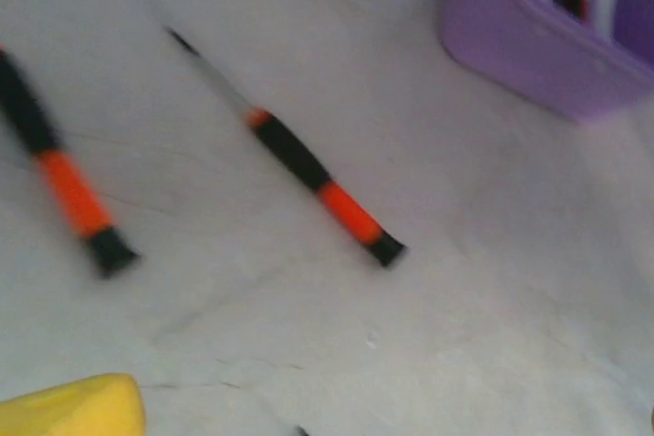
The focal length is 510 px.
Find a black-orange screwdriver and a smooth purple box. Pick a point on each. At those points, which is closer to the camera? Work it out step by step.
Black-orange screwdriver: pixel (269, 130), depth ≈ 22.9 cm
Smooth purple box: pixel (503, 31), depth ≈ 28.1 cm
Depths: 22.9 < 28.1
Closer to the camera: black-orange screwdriver
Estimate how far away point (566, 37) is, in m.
0.270
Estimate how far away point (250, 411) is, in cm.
20.3
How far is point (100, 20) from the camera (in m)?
0.212
